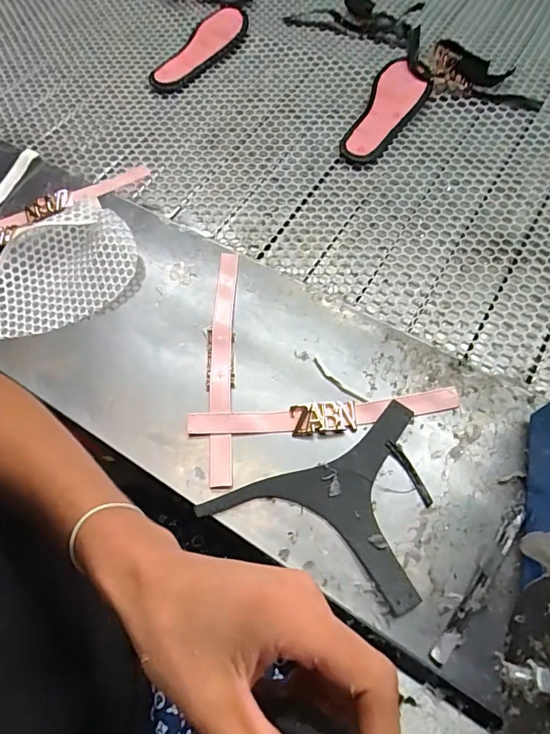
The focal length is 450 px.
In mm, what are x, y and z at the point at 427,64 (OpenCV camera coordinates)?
(228, -452, 670)

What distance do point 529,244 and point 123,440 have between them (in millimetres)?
502

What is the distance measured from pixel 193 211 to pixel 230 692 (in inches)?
20.61

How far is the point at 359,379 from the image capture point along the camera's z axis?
1.440 ft

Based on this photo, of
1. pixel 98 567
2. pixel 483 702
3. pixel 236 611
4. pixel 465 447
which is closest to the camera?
pixel 236 611

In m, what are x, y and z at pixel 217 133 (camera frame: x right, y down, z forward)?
(-0.082, -0.331, 0.635)

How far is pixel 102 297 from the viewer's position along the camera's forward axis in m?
0.488

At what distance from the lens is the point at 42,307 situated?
49.1cm

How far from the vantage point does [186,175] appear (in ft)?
1.987

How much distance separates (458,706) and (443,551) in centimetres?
10.5

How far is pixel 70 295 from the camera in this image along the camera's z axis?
49.2 centimetres

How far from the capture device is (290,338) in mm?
458

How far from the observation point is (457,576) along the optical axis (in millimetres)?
358

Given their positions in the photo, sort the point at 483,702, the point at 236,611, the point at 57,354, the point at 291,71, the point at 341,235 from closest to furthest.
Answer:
the point at 236,611 → the point at 483,702 → the point at 57,354 → the point at 341,235 → the point at 291,71

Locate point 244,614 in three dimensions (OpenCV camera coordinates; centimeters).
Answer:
(-1.2, 10.1, 18.3)

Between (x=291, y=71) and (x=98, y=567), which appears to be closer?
(x=98, y=567)

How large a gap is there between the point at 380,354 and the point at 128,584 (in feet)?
1.028

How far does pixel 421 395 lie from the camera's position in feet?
1.396

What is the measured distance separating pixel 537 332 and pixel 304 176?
34.2 centimetres

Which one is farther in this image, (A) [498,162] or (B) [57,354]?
(A) [498,162]

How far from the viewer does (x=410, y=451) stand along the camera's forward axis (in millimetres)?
407

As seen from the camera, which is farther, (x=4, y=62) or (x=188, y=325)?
(x=4, y=62)

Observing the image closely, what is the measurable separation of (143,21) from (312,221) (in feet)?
1.798
